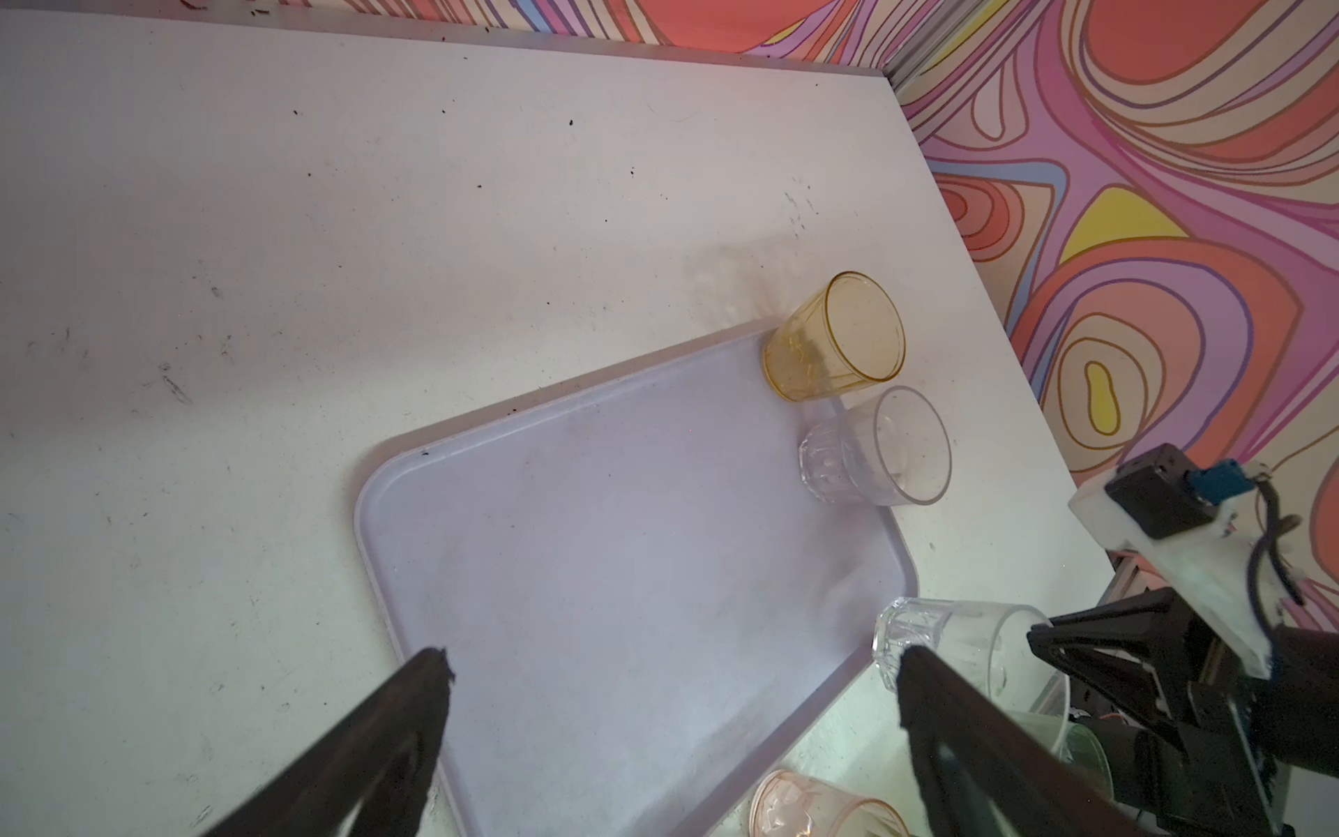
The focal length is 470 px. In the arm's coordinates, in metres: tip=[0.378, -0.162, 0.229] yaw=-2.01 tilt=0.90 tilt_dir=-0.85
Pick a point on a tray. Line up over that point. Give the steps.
Tray: at (648, 600)
Spot straight below the gripper: (503, 620)
Gap right in the picture ≈ 0.093 m
Gap up in the picture ≈ 0.009 m
Picture right, in the arm's axes = (cos(yaw), sin(yaw)) = (cos(-2.01), sin(-2.01)) = (-0.425, -0.905)
Picture up, in the arm's axes = (-sin(yaw), cos(yaw)) = (0.905, -0.425)
Move = gap right · picture right + gap up · picture up = 0.093 · (-0.425, -0.905) + 0.009 · (0.905, -0.425) = (-0.031, -0.088) m
Target = tip + move = (0.378, -0.162) + (-0.031, -0.088) = (0.347, -0.250) m
Distance to move = √((-0.031)² + (-0.088)²) = 0.093 m
Lined up before the move (within 0.02 m)? 0.093 ≥ 0.02, so no
